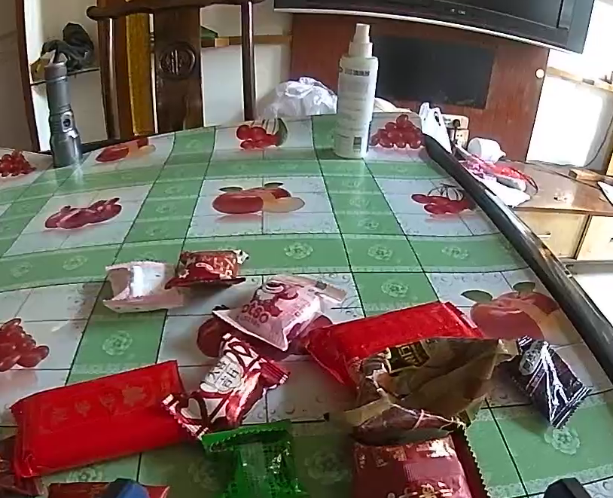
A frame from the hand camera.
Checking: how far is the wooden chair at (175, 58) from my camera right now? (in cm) ~108.7 cm
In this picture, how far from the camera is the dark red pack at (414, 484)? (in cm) ~16.6 cm
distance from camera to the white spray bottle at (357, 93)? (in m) ~0.540 m
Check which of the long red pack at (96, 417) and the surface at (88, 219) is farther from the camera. the surface at (88, 219)
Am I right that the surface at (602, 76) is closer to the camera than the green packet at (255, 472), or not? no
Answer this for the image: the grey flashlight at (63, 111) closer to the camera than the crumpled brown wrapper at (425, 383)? no
